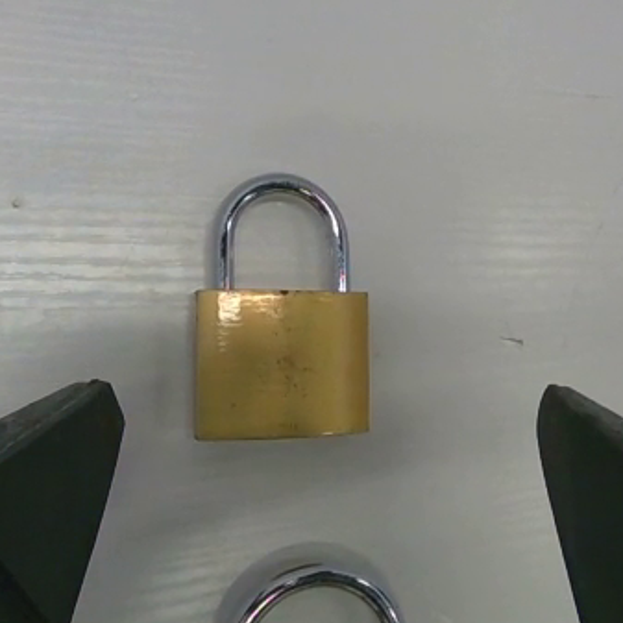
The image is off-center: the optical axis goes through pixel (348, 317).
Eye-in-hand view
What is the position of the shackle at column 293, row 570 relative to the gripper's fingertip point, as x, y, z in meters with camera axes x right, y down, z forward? (-0.011, 0.055, 0.055)
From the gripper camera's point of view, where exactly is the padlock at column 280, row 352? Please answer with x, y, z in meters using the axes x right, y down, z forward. (-0.018, 0.009, 0.193)
